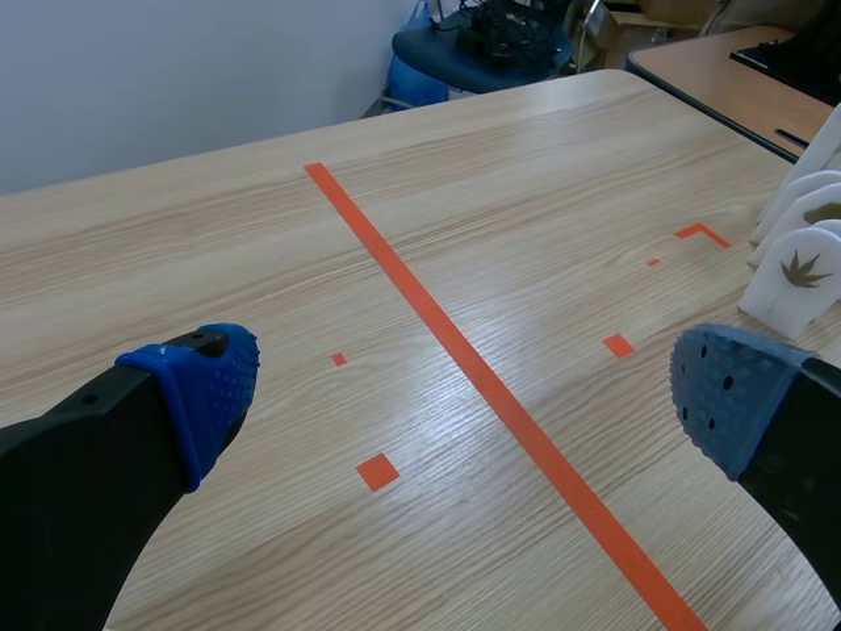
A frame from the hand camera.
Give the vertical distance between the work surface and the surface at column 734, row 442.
0.228m
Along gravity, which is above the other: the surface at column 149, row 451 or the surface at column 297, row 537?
the surface at column 149, row 451
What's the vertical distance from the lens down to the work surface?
0.306m
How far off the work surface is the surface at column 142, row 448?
0.227m
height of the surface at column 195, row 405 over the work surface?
0.222m
